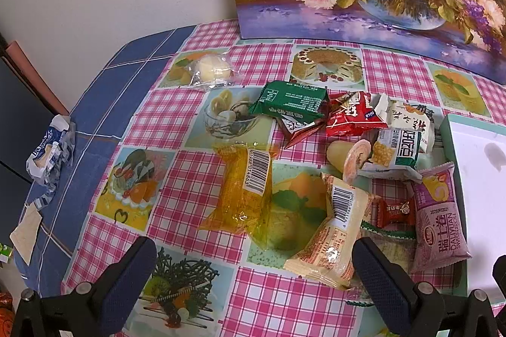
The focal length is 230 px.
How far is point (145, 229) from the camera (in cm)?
26.3
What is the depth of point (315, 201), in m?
0.237
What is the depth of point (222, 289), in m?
0.211
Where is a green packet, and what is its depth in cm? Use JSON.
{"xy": [302, 103], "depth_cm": 23.7}
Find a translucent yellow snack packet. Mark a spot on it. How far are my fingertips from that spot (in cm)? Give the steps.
Where the fingertips would meet: at (252, 232), depth ≈ 13.1 cm
Translucent yellow snack packet: at (246, 189), depth ≈ 21.0 cm
Ahead = object depth − fingertip depth = 21.0 − 13.1 = 7.9 cm
Right of the fingertips ≈ -0.6 cm
Down from the fingertips ≈ -1.9 cm
Total distance = √(ahead² + right² + down²) = √(7.9² + (-0.6)² + (-1.9)²) = 8.1 cm
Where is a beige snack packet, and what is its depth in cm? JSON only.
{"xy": [325, 261], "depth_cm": 17.3}
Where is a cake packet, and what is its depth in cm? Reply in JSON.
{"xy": [395, 153], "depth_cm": 20.4}
